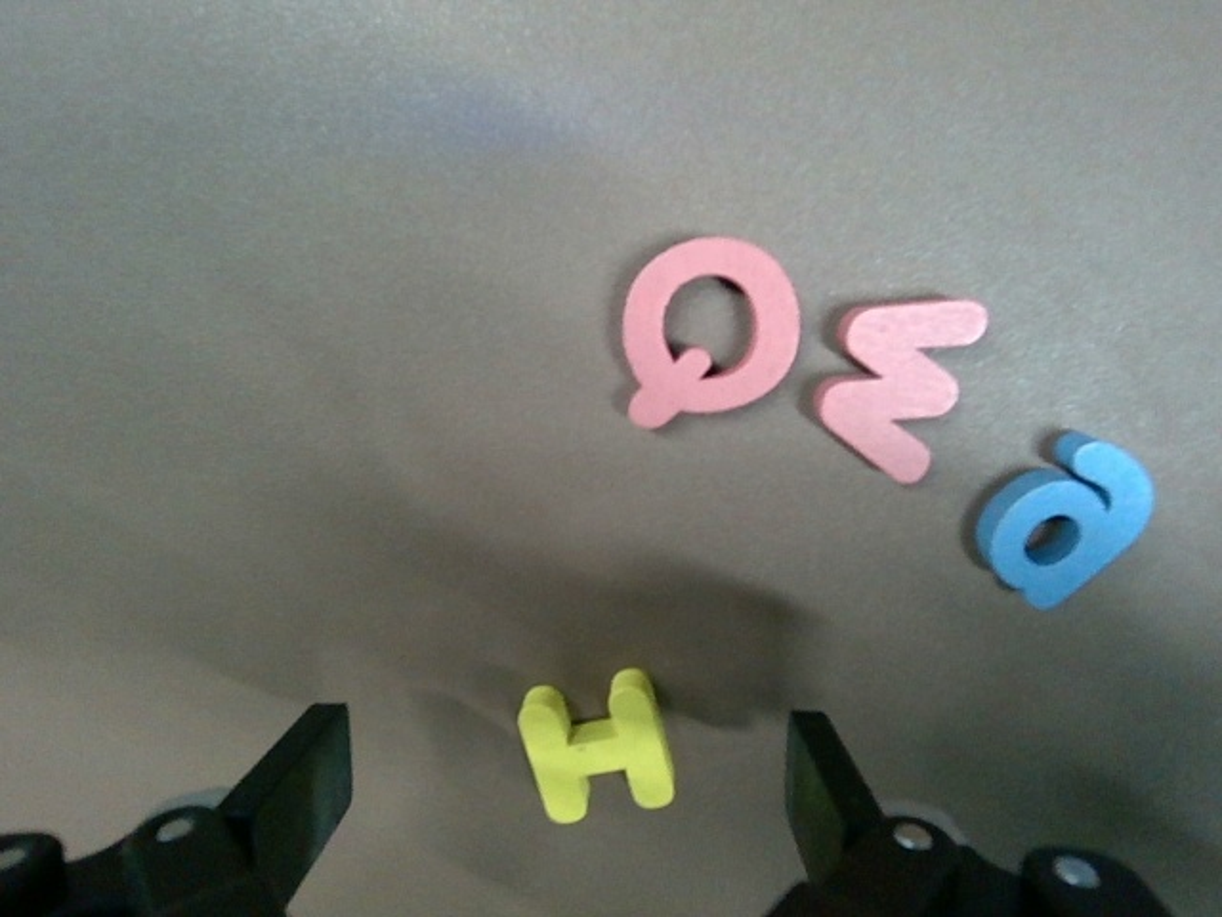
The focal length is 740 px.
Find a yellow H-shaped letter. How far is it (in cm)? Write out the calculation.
Position in the image: (566, 753)
Endpoints: (529, 760), (664, 734)
Apparent size = √((664 − 529)² + (760 − 734)²) = 137 px
Actual size ≈ 3.0 cm
Depth = focal length × actual size / apparent size = 740 × 3.0 / 137 = 16.2 cm
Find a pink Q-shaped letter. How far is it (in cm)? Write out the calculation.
Position in the image: (676, 386)
Endpoints: (623, 337), (798, 324)
Apparent size = √((798 − 623)² + (337 − 324)²) = 175 px
Actual size ≈ 3.2 cm
Depth = focal length × actual size / apparent size = 740 × 3.2 / 175 = 13.5 cm
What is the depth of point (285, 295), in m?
0.142
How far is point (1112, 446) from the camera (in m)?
0.140
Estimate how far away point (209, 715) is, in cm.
16.9
